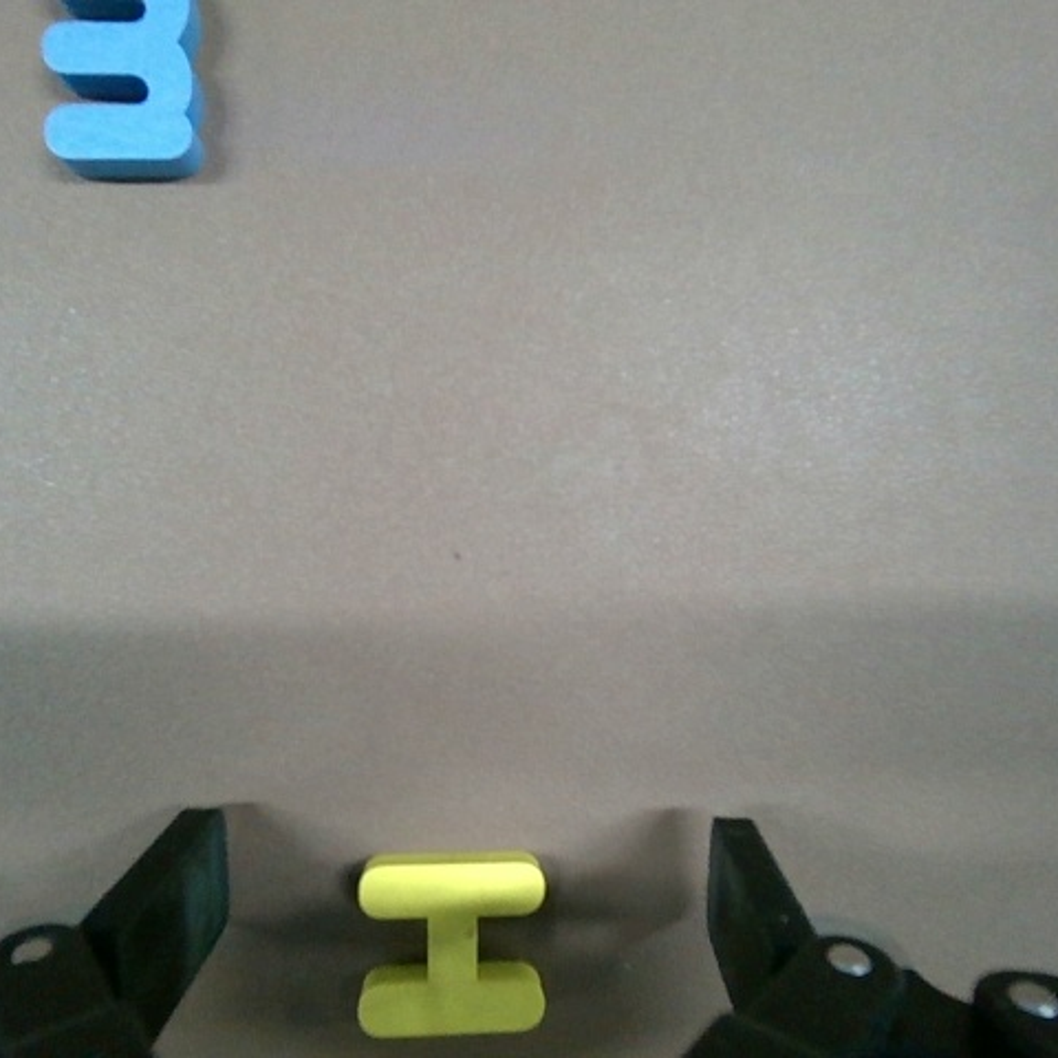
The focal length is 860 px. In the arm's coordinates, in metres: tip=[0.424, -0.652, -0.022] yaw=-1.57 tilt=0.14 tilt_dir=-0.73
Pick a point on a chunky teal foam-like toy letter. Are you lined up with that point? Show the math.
Chunky teal foam-like toy letter: pixel (126, 54)
Where the gripper would land: (469, 861)
Error right in the image ≈ -0.055 m
Error up in the image ≈ 0.143 m
Image right, in the arm's axes = (cos(yaw), sin(yaw)) = (cos(-1.57), sin(-1.57)) = (0.001, -1.000)
Image up, in the arm's axes = (-sin(yaw), cos(yaw)) = (1.000, 0.001)
Move = error right × image right + error up × image up = -0.055 × (0.001, -1.000) + 0.143 × (1.000, 0.001) = (0.143, 0.055) m
Target = tip + move = (0.424, -0.652) + (0.143, 0.055) = (0.567, -0.597) m
Length of the move = √(0.143² + 0.055²) = 0.153 m
Lined up (within 0.02 m)? 0.153 ≥ 0.02, so no
